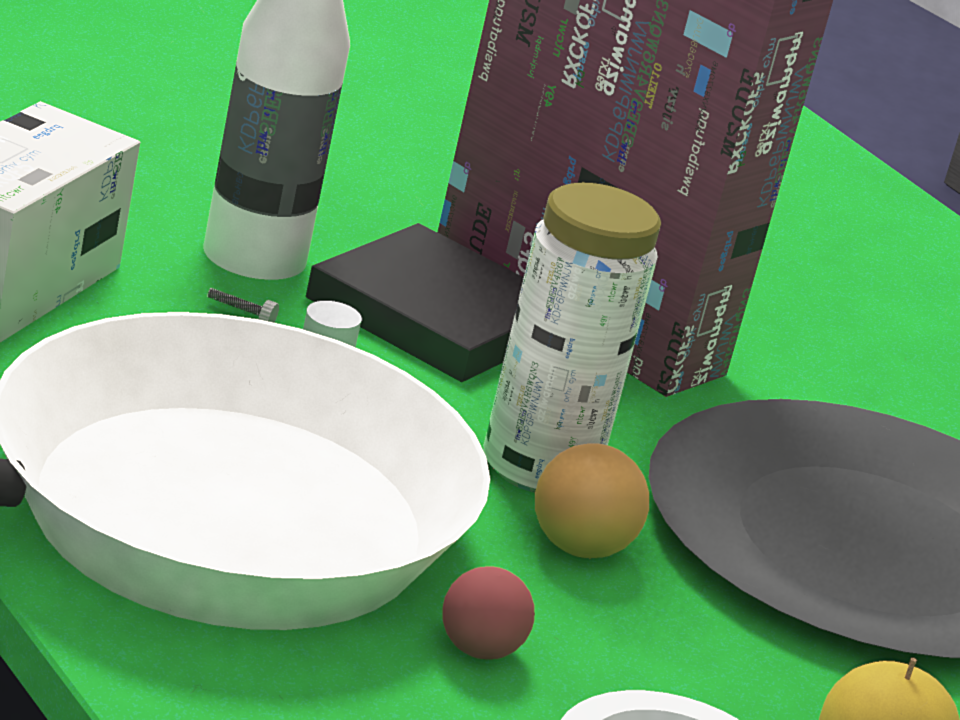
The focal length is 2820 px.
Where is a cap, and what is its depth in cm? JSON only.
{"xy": [333, 321], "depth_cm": 152.6}
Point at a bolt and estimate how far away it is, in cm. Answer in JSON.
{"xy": [239, 303], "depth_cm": 154.7}
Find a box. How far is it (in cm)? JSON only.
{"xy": [426, 298], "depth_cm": 156.9}
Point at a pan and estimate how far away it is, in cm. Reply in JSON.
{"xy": [235, 467], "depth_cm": 140.4}
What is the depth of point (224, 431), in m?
1.433
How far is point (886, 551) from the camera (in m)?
1.465
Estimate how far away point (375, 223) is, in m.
1.690
